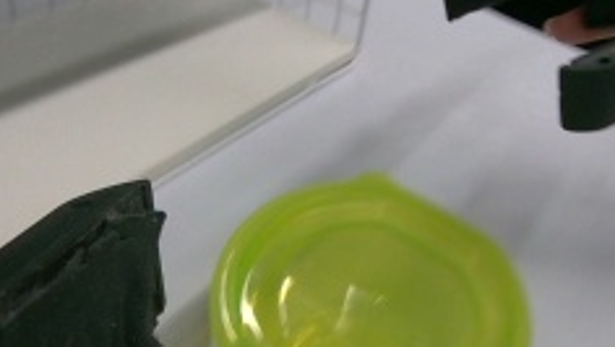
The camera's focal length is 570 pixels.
Is point x=121, y=327 more remote from the camera than point x=358, y=277? True or false?
=> false
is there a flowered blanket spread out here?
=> no, there's no flowered blanket in view.
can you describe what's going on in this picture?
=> a round, see-through lime green lid or container sits on a pale surface, with dark gripper fingers on either side of the view. behind it on the left is part of a white bin or rack with wire-like sides.
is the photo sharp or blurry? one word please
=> blurry
